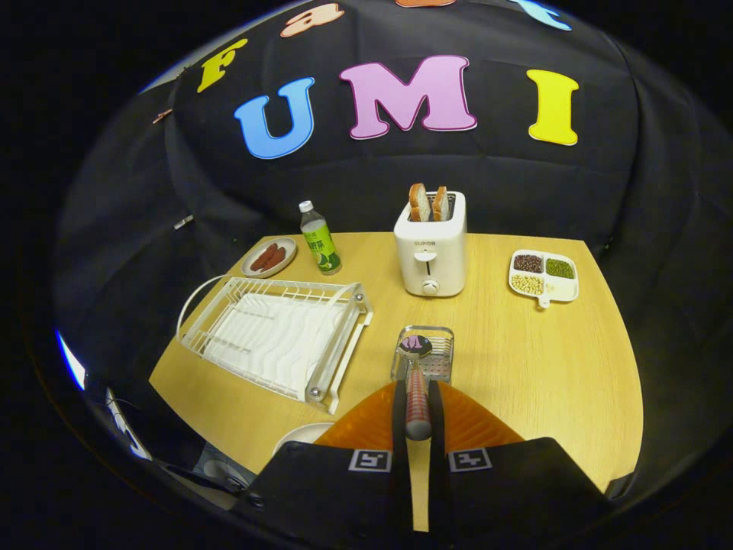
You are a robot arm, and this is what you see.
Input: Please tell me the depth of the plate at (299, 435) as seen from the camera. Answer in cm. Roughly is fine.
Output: 29 centimetres
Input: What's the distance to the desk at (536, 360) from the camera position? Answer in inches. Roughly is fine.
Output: 11 inches
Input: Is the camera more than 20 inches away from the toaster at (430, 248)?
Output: no
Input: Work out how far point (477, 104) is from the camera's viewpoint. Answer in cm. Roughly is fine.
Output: 44 centimetres
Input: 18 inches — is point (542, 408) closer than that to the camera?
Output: yes
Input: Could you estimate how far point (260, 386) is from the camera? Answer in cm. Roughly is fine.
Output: 40 centimetres
